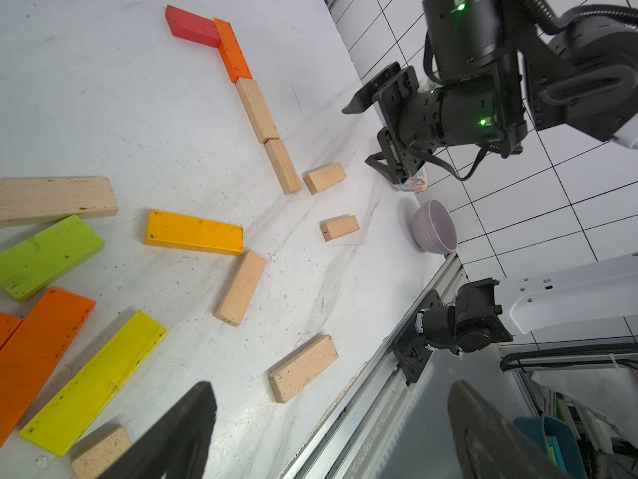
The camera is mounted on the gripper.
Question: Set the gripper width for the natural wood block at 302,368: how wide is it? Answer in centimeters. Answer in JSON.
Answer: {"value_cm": 3.4}

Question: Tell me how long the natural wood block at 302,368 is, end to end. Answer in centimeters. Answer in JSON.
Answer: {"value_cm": 9.0}

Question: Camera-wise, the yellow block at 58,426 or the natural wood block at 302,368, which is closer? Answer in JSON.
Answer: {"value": "yellow block"}

